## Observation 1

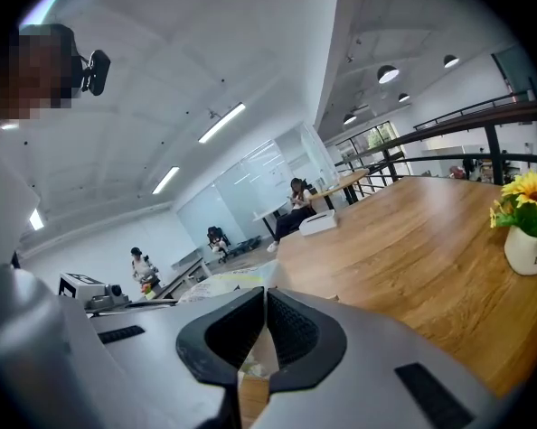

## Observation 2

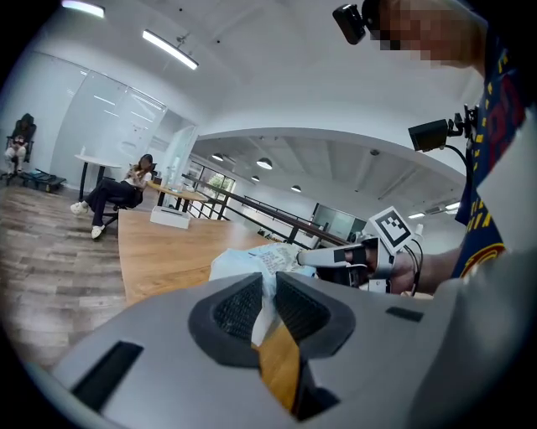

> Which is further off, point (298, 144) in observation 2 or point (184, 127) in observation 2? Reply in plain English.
Point (298, 144) in observation 2 is the farther one.
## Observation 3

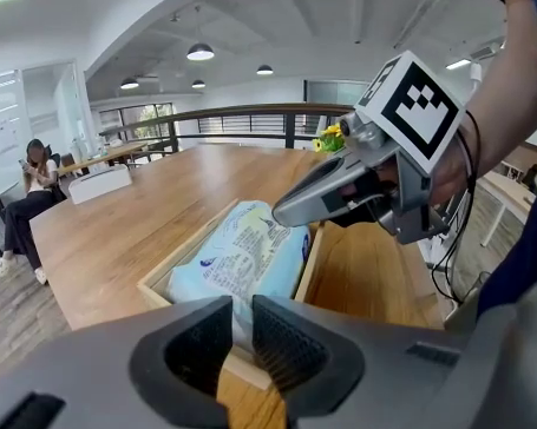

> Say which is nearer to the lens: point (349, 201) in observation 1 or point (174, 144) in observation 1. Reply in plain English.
It looks like point (349, 201) in observation 1 is nearer.
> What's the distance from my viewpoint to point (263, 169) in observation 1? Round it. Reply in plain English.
3.5 m, roughly.
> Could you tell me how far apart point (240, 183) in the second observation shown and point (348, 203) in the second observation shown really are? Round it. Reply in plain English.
Roughly 5.9 m in a straight line.
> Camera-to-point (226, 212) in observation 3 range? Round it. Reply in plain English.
Its depth is about 0.2 m.
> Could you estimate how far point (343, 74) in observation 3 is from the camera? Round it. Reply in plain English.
4.7 m, roughly.
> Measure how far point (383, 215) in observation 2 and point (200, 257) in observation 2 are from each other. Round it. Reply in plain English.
Straight line: 0.6 m.
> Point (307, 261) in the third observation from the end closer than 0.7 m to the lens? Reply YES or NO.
YES
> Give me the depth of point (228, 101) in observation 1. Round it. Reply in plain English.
Around 2.6 m.
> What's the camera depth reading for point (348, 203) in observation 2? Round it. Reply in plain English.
Maybe 5.6 m.
